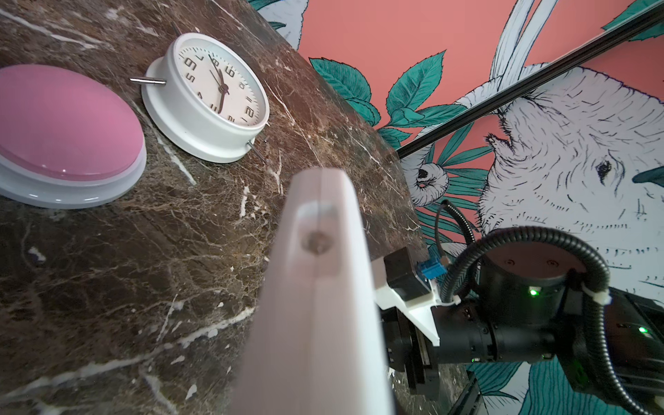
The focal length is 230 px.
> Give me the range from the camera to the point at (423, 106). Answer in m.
0.794 m
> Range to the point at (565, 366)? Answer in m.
0.204 m
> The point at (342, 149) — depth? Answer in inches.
20.7 in
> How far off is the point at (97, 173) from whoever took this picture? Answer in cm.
14.6 cm
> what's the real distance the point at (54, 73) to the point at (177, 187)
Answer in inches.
3.9 in
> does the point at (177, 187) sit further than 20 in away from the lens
no
